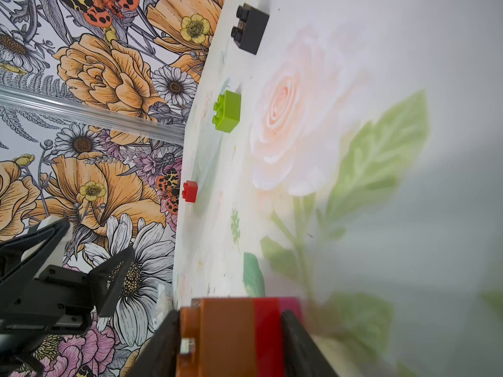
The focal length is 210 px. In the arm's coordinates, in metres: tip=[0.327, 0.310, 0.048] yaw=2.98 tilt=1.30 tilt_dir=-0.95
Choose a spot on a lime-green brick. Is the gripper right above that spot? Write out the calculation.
Lime-green brick: at (226, 119)
Where the gripper would land: (308, 310)
Offset right in the picture ~ -0.095 m
Offset up in the picture ~ 0.167 m
Picture right, in the arm's axes = (cos(yaw), sin(yaw)) = (cos(2.98), sin(2.98)) = (-0.987, 0.161)
Picture up, in the arm's axes = (-sin(yaw), cos(yaw)) = (-0.161, -0.987)
Move = offset right * picture right + offset up * picture up = -0.095 * (-0.987, 0.161) + 0.167 * (-0.161, -0.987) = (0.067, -0.180) m
New position = tip + move = (0.327, 0.310) + (0.067, -0.180) = (0.394, 0.130) m
Length of the move = sqrt(0.067**2 + (-0.180)**2) = 0.192 m
Lined up (within 0.02 m)? 0.192 >= 0.02, so no
